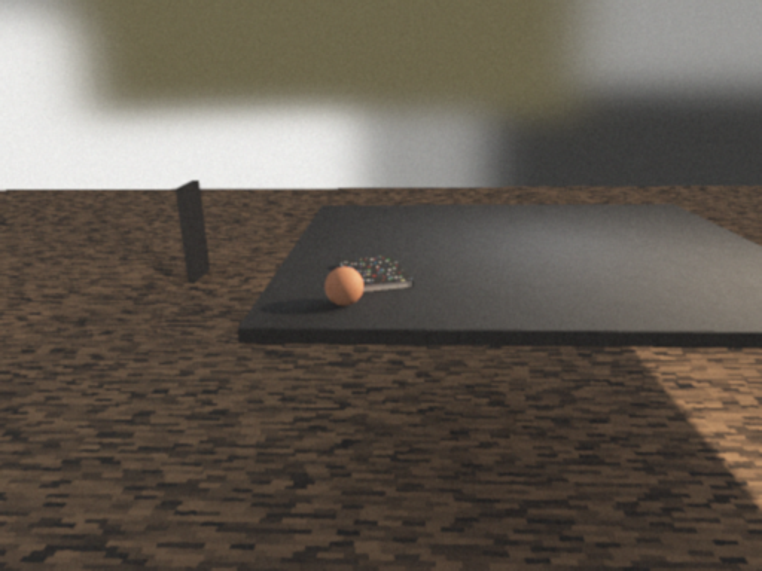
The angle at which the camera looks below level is 20 deg.
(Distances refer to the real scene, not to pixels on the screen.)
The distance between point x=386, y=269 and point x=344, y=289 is 200 mm.
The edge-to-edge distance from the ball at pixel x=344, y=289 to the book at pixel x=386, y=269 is 29 mm.
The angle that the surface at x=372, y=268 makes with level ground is 0 deg.
